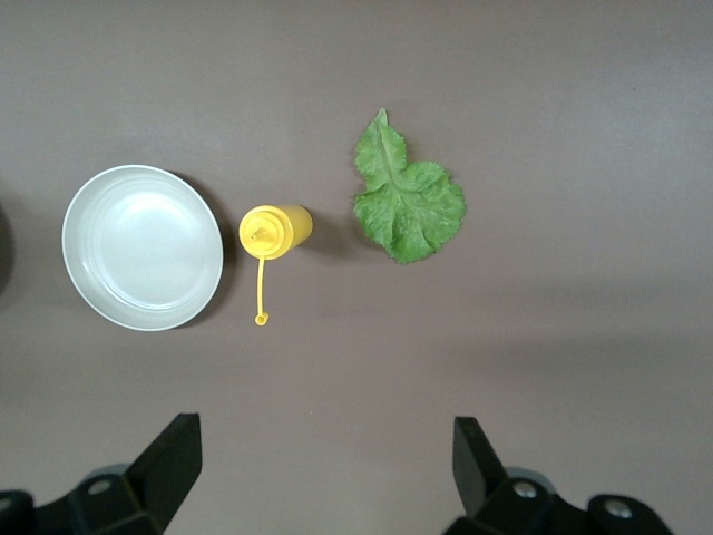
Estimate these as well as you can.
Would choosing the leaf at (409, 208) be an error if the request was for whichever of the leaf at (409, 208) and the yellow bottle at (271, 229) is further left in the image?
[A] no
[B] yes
[B] yes
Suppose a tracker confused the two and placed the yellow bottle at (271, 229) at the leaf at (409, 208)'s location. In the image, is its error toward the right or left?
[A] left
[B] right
[B] right
